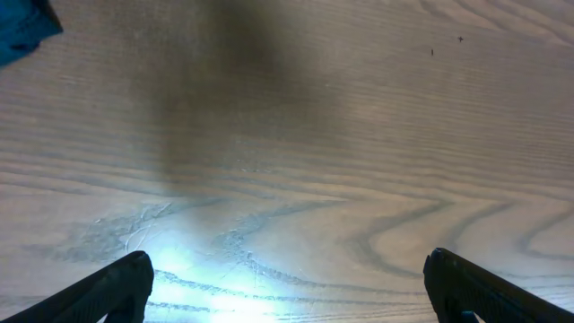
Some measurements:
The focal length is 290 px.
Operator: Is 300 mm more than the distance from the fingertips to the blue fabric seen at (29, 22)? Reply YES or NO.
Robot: YES
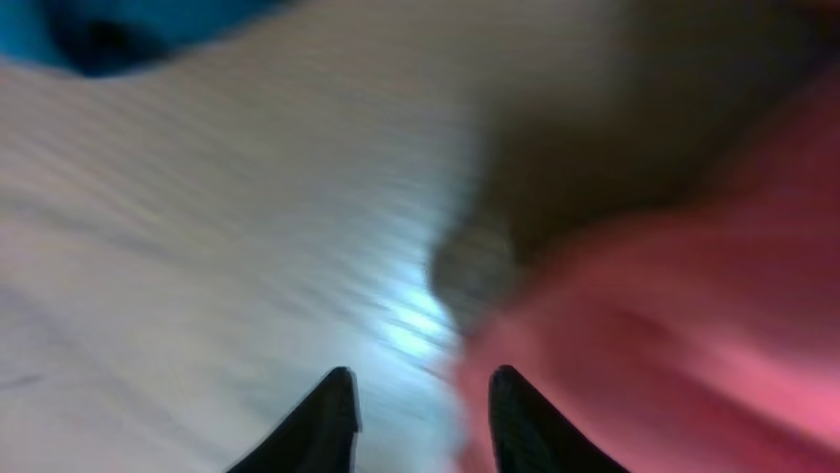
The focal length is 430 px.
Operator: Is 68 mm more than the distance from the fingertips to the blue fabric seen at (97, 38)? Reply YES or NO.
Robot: NO
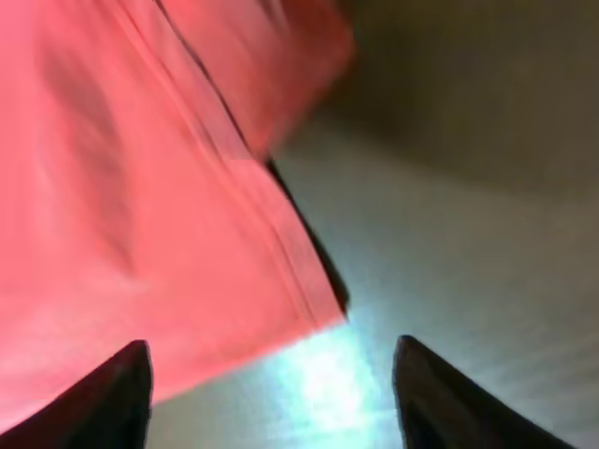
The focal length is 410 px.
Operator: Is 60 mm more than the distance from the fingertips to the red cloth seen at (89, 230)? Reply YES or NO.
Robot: NO
